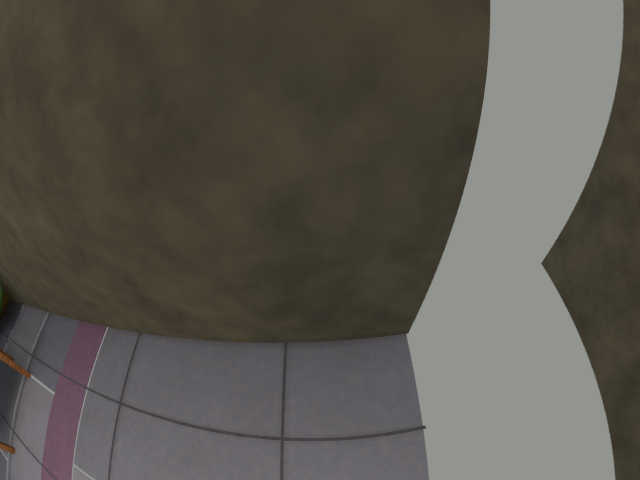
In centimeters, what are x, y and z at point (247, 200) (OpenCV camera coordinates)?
(-20.0, -10.9, 65.9)

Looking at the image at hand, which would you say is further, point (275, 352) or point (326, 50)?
point (275, 352)

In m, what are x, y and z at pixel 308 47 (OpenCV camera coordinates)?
(-0.023, -0.388, 0.396)

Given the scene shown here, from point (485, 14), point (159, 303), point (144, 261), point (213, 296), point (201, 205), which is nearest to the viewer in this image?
point (485, 14)

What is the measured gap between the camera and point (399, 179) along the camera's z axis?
24.44 inches

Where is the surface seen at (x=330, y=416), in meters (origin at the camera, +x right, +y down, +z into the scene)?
(0.051, 0.865, 1.005)

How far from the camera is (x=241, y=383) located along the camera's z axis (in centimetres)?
115.1

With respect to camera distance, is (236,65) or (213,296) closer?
(236,65)

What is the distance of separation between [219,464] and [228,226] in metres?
1.186

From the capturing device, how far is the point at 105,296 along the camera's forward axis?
105.4cm

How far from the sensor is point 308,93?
46.8 centimetres

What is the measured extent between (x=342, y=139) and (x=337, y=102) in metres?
0.091

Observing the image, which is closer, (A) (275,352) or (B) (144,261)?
(B) (144,261)

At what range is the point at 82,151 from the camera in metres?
0.485

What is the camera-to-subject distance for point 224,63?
0.406 metres

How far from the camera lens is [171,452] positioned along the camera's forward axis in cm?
81.6

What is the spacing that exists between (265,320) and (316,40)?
1.113m

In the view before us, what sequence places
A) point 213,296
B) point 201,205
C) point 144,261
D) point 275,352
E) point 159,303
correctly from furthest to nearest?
1. point 275,352
2. point 159,303
3. point 213,296
4. point 144,261
5. point 201,205

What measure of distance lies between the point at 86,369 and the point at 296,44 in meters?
2.318

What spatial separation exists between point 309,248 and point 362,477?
1.085 meters

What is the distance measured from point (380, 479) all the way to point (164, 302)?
1.350m

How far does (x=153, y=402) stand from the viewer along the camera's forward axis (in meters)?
1.023

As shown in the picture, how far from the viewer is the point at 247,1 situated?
31.4 cm
